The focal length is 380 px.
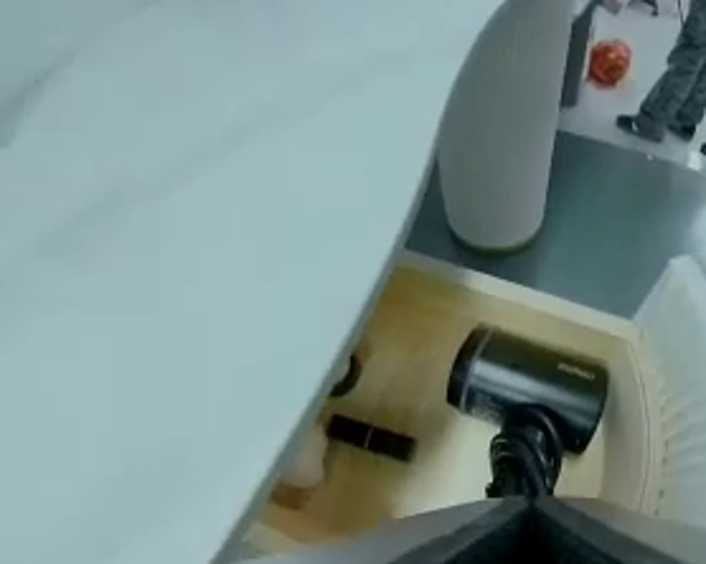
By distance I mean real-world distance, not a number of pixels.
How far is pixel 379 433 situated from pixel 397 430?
2.1 centimetres

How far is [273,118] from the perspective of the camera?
20.6 cm

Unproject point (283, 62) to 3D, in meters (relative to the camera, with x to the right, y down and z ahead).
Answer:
(-0.052, -0.139, 0.248)

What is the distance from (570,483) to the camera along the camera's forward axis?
24.8cm

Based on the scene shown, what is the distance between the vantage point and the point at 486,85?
664 mm

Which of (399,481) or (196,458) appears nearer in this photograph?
(196,458)

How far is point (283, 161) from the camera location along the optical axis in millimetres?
181

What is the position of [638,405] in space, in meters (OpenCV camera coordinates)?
(0.182, 0.083, 0.195)

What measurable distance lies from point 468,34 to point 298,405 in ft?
0.778

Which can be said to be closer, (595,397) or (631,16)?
(595,397)

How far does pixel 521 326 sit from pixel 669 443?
14.2 centimetres

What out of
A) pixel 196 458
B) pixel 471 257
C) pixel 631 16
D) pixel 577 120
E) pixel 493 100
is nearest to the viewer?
pixel 196 458

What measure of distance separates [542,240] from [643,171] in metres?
0.503

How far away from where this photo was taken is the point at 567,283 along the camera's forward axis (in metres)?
0.881

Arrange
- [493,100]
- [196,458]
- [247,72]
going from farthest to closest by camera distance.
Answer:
[493,100] → [247,72] → [196,458]

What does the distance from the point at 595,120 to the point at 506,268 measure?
4.074 feet

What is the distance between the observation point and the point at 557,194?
3.457ft

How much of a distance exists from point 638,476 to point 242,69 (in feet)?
1.218

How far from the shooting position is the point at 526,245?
984mm

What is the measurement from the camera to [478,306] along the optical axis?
29.3cm

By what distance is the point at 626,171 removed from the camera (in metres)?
1.032

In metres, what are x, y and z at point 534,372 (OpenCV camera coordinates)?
(0.123, 0.064, 0.242)

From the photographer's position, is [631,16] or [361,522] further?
[631,16]
